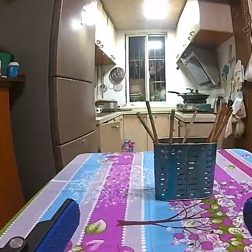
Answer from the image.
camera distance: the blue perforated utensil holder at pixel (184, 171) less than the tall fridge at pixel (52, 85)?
yes
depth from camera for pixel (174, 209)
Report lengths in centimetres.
It's 41.7 centimetres away.
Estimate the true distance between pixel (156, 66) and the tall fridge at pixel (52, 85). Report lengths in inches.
Best guess: 123.0 inches.
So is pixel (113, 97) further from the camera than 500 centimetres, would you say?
no
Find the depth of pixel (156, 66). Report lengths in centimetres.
Roughly 381.9 centimetres from the viewpoint.
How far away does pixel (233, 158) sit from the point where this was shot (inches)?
That's 28.9 inches.
